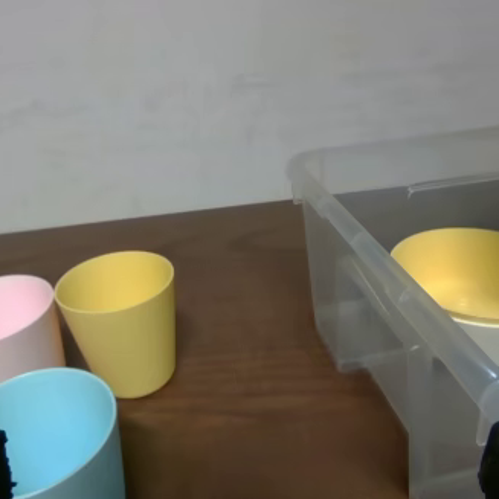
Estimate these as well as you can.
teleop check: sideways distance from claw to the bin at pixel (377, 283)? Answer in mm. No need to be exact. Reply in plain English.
From here, 64 millimeters right.
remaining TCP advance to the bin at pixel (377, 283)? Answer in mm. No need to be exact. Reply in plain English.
Estimated 124 millimeters.
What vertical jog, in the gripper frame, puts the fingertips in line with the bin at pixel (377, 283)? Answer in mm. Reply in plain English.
It's 27 millimeters down in the gripper's frame.
